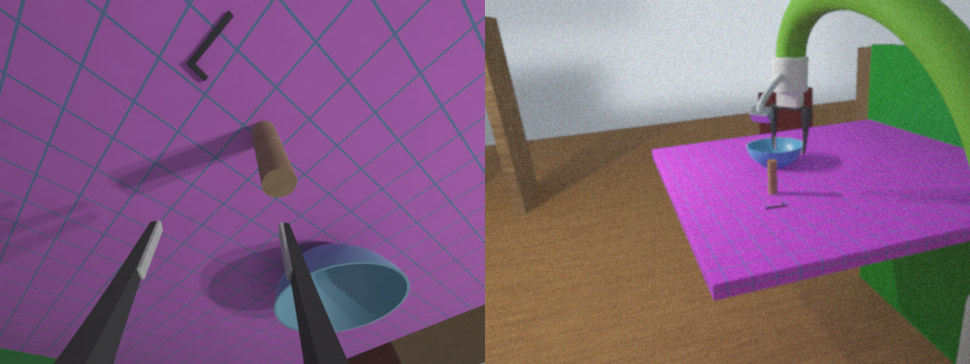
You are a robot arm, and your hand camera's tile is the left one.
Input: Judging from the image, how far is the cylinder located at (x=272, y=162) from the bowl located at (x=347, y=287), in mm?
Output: 283
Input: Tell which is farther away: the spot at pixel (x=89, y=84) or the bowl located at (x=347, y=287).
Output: bowl located at (x=347, y=287)
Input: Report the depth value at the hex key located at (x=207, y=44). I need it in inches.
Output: 6.4
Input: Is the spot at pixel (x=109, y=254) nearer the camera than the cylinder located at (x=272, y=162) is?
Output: No
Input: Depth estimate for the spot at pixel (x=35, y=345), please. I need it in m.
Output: 0.425
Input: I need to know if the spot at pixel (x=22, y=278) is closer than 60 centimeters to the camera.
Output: Yes
